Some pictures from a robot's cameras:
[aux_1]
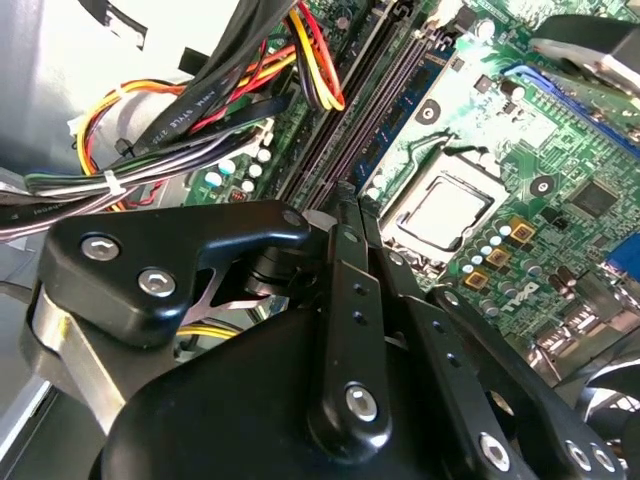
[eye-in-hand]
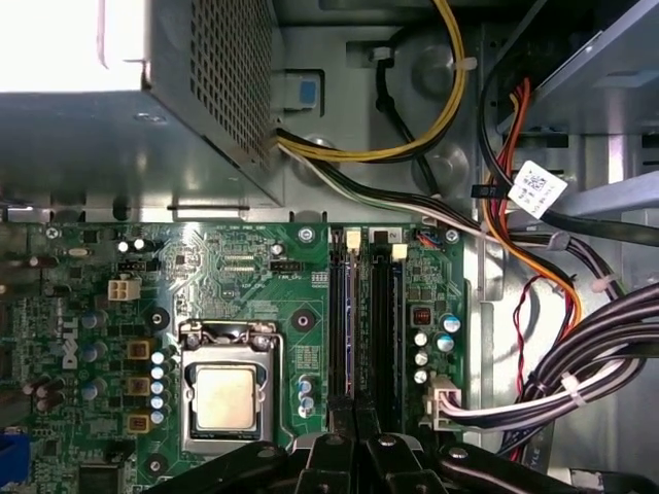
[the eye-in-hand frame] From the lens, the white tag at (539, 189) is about 124 mm away.
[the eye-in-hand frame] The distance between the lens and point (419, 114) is 215 mm.
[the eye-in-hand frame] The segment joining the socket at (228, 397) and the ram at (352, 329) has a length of 70 mm.
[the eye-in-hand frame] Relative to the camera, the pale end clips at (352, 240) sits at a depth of 189 mm.
